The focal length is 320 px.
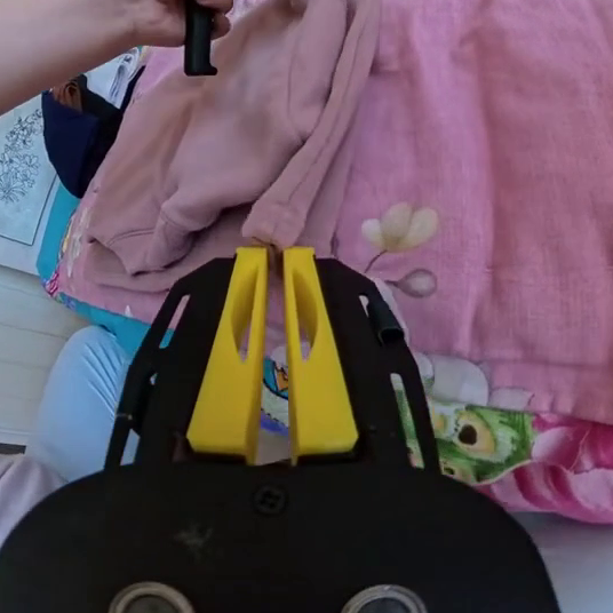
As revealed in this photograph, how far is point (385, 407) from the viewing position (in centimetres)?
7.1

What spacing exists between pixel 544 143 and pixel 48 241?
1199mm

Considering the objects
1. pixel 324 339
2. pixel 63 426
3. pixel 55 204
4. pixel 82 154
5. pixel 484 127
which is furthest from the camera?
pixel 55 204

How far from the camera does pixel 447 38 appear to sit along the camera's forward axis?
0.131 m

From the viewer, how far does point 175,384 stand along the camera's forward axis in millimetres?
70

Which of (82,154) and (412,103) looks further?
(82,154)

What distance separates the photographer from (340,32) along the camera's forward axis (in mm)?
139

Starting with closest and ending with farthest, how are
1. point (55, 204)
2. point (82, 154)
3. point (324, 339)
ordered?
point (324, 339) < point (82, 154) < point (55, 204)

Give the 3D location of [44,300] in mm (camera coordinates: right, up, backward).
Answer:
(-1066, -19, -1043)

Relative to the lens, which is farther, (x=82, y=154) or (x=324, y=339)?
(x=82, y=154)

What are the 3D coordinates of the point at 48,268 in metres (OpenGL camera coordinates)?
(-0.754, 0.083, -0.747)

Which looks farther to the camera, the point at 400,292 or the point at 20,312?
the point at 20,312

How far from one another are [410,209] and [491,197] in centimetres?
3.7

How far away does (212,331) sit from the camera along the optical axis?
83 mm

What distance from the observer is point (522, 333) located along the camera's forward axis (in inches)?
4.35

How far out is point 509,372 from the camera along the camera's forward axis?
0.378 ft

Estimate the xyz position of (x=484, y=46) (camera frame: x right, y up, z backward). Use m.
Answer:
(0.100, 0.129, -0.118)

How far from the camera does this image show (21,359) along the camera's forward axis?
3.272 feet

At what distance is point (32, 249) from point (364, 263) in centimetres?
124.9

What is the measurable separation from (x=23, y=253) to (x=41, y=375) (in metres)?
0.552

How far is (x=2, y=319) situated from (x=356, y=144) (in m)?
1.453

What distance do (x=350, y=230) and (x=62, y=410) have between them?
43.8 centimetres

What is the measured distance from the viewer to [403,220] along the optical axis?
0.141 m
